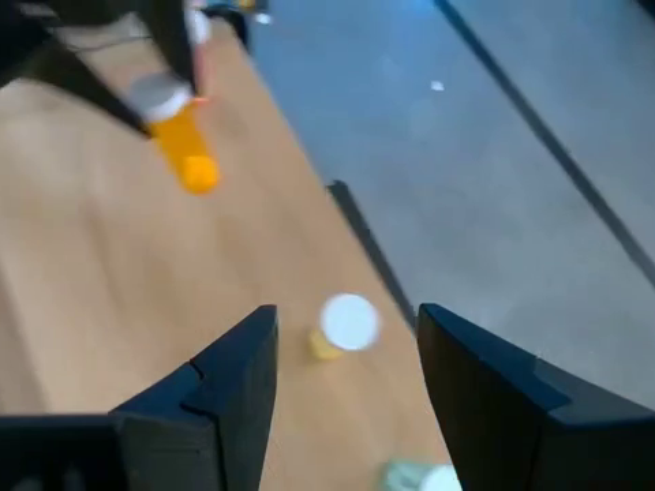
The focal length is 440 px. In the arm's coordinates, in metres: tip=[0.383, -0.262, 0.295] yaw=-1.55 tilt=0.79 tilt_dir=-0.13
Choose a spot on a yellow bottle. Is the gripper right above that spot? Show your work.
Yellow bottle: at (343, 328)
Spot straight below the gripper: (291, 389)
Error right in the picture ≈ 0.017 m
Error up in the picture ≈ 0.021 m
Picture right, in the arm's axes = (cos(yaw), sin(yaw)) = (cos(-1.55), sin(-1.55)) = (0.021, -1.000)
Picture up, in the arm's axes = (-sin(yaw), cos(yaw)) = (1.000, 0.021)
Move = error right × picture right + error up × picture up = 0.017 × (0.021, -1.000) + 0.021 × (1.000, 0.021) = (0.021, -0.017) m
Goal = tip + move = (0.383, -0.262) + (0.021, -0.017) = (0.404, -0.279) m
Distance to move = √(0.021² + (-0.017)²) = 0.027 m
Lined up (within 0.02 m)? 0.027 ≥ 0.02, so no
